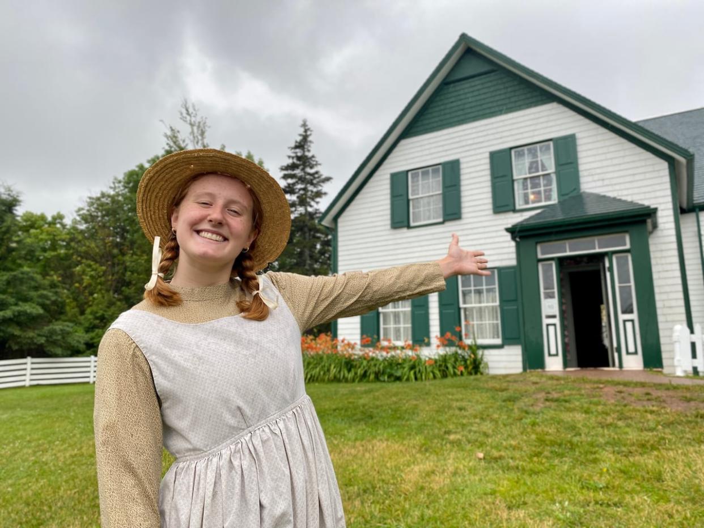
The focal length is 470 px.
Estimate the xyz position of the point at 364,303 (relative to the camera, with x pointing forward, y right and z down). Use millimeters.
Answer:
(1865, 49, 157)

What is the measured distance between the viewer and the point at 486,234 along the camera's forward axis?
11.0 m

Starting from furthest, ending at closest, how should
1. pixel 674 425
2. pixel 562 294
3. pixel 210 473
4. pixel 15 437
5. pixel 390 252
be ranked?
1. pixel 390 252
2. pixel 562 294
3. pixel 15 437
4. pixel 674 425
5. pixel 210 473

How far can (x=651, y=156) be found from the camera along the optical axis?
9.41 meters

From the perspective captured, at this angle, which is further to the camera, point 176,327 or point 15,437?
point 15,437

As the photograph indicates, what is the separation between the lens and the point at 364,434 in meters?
5.21

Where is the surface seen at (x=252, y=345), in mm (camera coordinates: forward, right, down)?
(1415, -301, 248)

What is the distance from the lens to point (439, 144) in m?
12.0

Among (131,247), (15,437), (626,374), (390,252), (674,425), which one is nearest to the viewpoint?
(674,425)

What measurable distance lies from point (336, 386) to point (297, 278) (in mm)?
8371

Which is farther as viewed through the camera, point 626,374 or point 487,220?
point 487,220

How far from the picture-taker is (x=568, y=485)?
3.43m

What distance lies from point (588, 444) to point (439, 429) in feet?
4.90

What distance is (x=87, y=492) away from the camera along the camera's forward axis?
13.0ft

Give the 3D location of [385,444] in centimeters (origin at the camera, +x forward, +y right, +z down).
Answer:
(471, 33, 181)

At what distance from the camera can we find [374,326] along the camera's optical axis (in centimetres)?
1202

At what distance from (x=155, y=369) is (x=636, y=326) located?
9.73 metres

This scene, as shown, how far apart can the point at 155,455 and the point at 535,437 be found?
4270 millimetres

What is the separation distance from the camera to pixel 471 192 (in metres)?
11.4

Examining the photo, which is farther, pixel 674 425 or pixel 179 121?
pixel 179 121

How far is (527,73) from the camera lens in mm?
10734

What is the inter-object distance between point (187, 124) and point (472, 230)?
339 inches

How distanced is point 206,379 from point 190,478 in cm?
27
